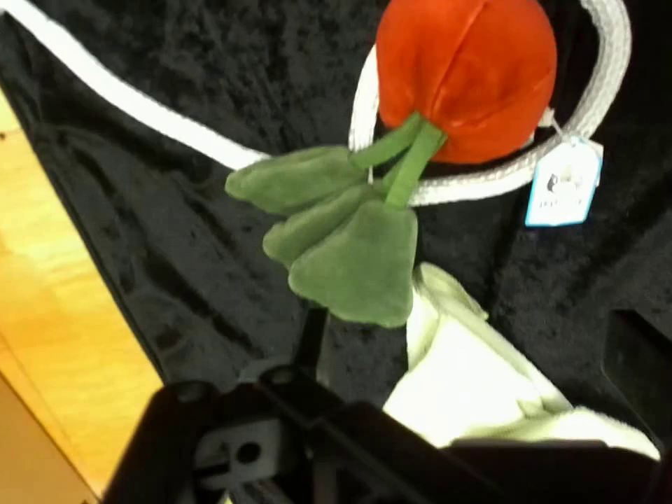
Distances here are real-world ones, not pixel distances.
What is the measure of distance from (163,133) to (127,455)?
254 mm

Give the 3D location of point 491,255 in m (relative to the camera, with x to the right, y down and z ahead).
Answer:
(0.090, 0.002, 0.292)

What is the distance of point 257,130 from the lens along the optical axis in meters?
0.299

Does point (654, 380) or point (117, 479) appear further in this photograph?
point (654, 380)

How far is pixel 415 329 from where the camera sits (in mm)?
294

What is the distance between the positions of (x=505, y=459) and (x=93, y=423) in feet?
1.422

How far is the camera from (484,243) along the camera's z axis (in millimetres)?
290

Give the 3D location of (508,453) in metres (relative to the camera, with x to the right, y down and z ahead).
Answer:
(0.031, 0.037, 0.091)

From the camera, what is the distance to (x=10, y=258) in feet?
1.288

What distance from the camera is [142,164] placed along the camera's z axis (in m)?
0.327

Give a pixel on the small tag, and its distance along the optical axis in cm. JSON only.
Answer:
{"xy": [565, 183], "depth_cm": 26.1}

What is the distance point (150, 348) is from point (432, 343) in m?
0.218

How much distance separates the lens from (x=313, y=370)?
0.410 feet

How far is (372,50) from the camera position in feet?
0.863

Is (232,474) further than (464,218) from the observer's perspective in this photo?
No

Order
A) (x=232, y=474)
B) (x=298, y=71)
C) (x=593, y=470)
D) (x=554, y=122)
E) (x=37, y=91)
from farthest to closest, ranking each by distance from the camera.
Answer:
(x=37, y=91), (x=298, y=71), (x=554, y=122), (x=232, y=474), (x=593, y=470)

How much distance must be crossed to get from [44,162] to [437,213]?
25.4cm

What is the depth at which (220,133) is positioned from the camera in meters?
0.306
